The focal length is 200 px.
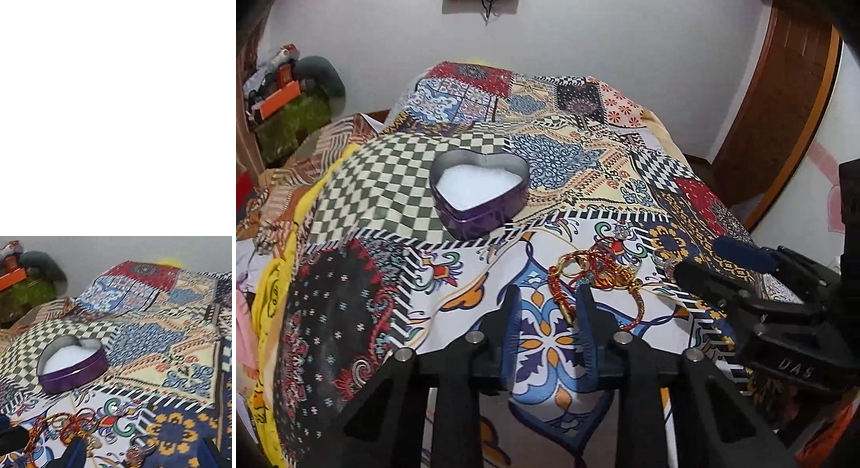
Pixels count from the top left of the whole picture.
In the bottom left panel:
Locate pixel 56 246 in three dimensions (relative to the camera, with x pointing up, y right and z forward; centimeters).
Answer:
(94.4, -53.3, 158.4)

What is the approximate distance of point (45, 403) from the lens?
0.248m

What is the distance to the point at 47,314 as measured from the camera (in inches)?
43.90

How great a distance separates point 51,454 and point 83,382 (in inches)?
5.00

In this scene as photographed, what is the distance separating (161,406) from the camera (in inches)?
7.02

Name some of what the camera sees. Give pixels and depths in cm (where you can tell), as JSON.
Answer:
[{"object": "small ring", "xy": [144, 449]}, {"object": "green box", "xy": [20, 297], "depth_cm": 148.2}]

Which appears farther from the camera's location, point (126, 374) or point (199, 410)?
point (126, 374)

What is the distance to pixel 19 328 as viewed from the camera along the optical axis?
1.105 metres

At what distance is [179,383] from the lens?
20.6cm

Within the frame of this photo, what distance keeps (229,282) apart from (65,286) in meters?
1.502

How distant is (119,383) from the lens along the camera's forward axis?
21.2cm

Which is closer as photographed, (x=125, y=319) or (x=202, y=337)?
(x=202, y=337)

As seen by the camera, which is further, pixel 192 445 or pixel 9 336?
pixel 9 336

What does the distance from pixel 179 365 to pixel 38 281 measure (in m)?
1.685

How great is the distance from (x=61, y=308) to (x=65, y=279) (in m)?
0.802

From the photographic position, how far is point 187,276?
687 mm

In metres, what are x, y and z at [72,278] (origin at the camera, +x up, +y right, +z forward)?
(0.666, -0.395, 1.724)

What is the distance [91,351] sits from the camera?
299 mm
